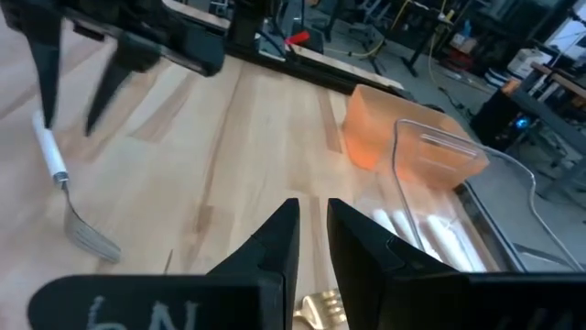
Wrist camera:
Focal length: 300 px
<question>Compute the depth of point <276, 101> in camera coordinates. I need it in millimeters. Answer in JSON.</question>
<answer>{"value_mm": 466}</answer>
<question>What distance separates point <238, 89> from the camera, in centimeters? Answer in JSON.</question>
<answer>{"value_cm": 45.4}</answer>
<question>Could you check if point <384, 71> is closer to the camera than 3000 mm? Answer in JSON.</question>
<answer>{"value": false}</answer>
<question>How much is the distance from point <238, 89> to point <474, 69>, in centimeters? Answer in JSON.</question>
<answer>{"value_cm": 546.8}</answer>
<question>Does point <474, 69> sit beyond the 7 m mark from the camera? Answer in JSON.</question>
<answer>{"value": false}</answer>
